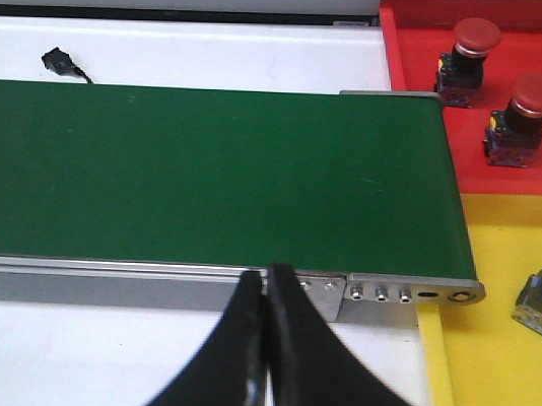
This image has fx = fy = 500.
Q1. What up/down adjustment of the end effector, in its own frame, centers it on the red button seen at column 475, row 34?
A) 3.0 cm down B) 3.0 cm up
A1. B

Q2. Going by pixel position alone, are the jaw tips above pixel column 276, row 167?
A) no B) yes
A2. A

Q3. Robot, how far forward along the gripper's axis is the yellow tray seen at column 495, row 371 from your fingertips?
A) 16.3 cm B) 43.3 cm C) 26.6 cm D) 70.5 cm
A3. A

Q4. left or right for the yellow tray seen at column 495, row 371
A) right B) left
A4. A

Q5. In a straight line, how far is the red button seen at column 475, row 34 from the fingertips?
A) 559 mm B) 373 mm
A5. B

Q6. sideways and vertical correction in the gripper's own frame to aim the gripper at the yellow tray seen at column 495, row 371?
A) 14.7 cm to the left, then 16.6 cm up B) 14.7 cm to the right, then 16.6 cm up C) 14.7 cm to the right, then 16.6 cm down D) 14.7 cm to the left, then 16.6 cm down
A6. C

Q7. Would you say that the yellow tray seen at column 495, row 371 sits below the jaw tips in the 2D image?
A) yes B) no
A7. A

